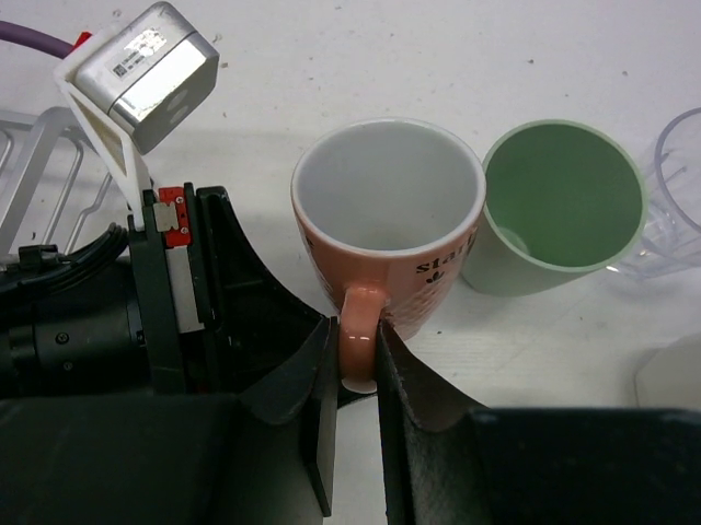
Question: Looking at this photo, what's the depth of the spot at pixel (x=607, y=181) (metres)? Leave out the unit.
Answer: 0.214

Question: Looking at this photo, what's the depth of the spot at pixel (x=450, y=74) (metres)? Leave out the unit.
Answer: 0.343

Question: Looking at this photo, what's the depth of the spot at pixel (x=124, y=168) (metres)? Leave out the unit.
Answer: 0.144

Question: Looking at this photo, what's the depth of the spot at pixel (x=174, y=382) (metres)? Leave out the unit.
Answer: 0.143

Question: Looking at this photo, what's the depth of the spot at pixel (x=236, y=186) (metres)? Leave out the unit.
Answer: 0.313

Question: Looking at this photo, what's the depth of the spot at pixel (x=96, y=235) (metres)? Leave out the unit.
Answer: 0.302

